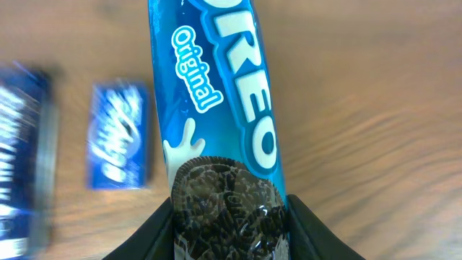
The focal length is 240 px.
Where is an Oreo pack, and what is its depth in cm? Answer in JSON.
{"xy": [221, 152], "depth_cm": 7.2}
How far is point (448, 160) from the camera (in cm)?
22.6
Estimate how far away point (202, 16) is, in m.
0.081
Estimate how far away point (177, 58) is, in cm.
8.0
